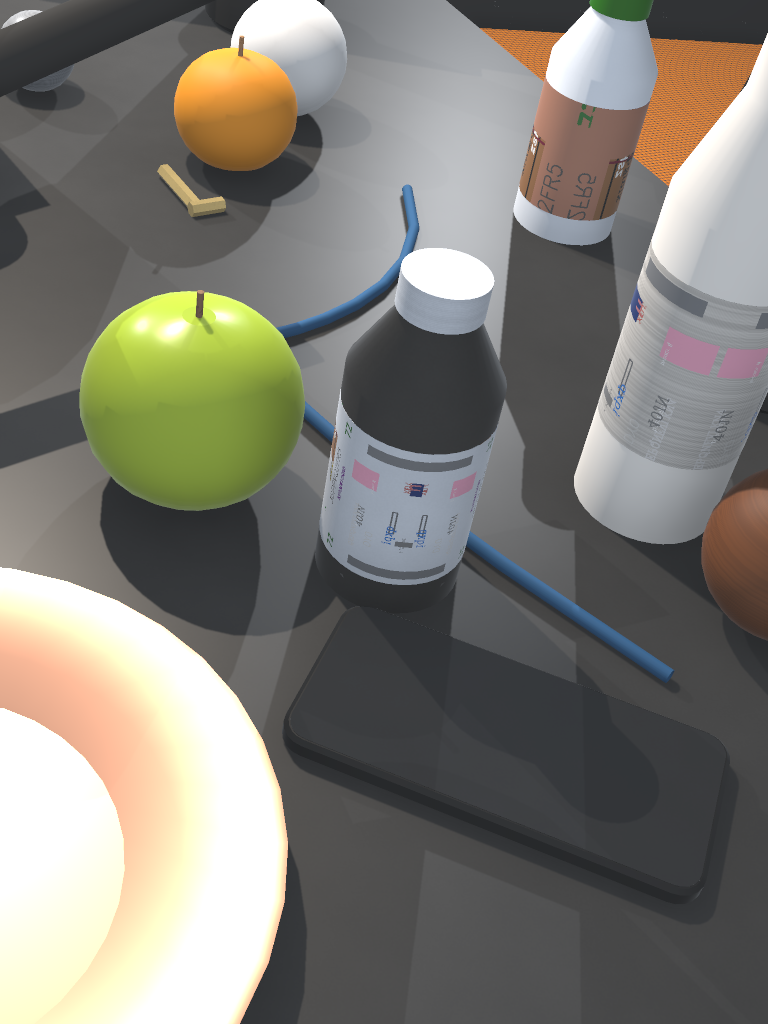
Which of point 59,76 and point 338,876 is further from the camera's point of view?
point 59,76

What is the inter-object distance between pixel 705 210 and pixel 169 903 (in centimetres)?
28.1

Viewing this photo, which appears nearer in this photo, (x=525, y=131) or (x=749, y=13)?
(x=525, y=131)

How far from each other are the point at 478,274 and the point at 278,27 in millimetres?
361

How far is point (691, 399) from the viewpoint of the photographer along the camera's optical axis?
47.8 cm

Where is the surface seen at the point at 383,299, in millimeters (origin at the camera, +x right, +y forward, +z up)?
(0, 630, 103)

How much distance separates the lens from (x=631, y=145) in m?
0.669

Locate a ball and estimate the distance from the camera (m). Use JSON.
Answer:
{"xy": [298, 46], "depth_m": 0.710}

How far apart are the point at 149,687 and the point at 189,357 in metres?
0.115

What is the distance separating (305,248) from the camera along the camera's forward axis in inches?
25.74

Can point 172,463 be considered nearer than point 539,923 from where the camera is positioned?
No

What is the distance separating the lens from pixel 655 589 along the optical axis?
50.6cm

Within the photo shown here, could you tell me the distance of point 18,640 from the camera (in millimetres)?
425

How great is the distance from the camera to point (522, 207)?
0.701 m

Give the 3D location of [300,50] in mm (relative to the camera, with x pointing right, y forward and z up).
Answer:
(-46, 711, 252)

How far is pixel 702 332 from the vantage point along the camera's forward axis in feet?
1.511

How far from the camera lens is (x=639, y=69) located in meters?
0.640

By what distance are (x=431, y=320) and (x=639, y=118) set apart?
0.311 metres
